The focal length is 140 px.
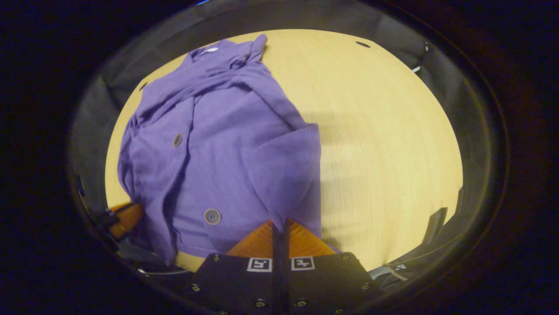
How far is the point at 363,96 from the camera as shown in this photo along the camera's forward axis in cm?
17.1

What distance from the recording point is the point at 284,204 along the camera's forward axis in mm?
138

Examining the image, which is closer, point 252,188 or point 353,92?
point 252,188

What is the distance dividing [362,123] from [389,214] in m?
0.145

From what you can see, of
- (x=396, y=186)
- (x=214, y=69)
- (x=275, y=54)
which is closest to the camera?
(x=396, y=186)

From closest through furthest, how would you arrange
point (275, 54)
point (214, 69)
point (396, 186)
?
1. point (396, 186)
2. point (214, 69)
3. point (275, 54)

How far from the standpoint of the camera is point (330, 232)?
13.6 centimetres

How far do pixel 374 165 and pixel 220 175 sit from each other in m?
0.188

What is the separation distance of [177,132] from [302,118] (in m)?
0.188

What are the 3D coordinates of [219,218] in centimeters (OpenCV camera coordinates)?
(-7.1, 7.6, 13.9)

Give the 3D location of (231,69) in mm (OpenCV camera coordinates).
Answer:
(-81, -173, 175)

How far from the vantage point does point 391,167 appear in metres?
0.143

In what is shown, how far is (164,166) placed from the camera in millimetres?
159

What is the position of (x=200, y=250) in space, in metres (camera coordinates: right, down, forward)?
(-0.112, 0.141, 0.133)

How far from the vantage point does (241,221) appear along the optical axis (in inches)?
5.44

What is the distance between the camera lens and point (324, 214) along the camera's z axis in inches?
5.59

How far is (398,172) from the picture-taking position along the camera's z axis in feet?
0.457

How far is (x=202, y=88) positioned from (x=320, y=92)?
0.623 ft

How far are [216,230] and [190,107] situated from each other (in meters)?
0.209

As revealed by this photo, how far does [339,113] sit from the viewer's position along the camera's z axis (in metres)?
0.168

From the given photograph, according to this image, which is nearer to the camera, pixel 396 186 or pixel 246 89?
pixel 396 186

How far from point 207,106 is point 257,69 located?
4.05 inches

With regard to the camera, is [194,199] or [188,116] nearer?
[194,199]
